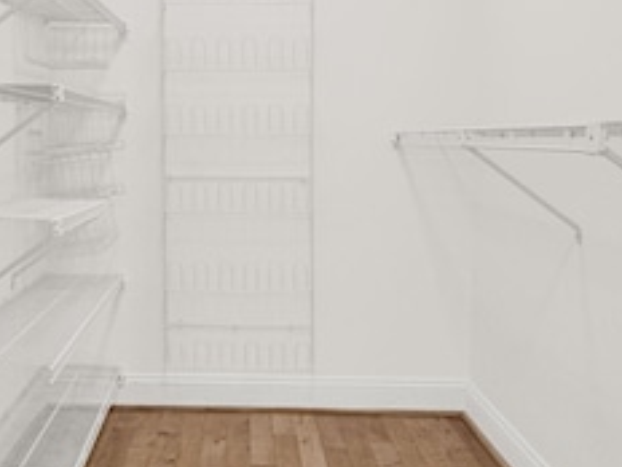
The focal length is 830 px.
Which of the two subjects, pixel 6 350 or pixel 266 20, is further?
pixel 266 20

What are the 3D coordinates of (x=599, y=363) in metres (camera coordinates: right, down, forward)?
(0.75, 0.34, 2.30)

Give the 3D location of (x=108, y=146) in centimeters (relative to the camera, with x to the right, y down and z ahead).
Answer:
(-78, -34, 311)

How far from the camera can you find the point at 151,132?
132 inches

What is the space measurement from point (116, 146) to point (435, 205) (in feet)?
4.34

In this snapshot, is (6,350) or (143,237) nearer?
(6,350)

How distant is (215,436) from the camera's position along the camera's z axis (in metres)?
3.17

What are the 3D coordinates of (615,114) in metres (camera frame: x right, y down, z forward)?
(0.77, -0.31, 2.21)

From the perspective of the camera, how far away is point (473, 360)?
3472 mm

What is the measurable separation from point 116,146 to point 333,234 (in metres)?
0.96

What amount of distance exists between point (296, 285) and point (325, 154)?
0.55 meters

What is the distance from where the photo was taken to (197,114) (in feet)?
11.1

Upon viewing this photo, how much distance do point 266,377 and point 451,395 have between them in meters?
0.76

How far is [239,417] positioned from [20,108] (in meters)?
1.50

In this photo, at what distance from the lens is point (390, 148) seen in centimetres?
344

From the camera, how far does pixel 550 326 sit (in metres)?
2.66

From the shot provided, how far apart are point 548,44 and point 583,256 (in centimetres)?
73

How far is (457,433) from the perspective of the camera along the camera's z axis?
332cm

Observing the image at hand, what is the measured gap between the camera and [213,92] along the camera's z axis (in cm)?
337

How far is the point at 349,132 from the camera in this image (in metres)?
3.43
